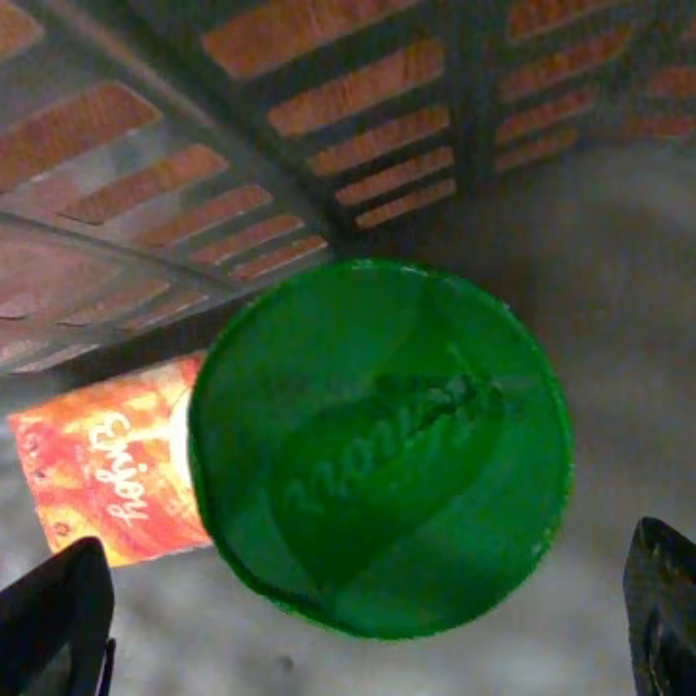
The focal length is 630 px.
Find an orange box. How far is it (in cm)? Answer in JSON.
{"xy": [105, 435], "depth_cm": 17.1}
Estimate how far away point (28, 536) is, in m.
0.211
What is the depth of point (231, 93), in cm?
8.5
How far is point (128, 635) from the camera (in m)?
0.208
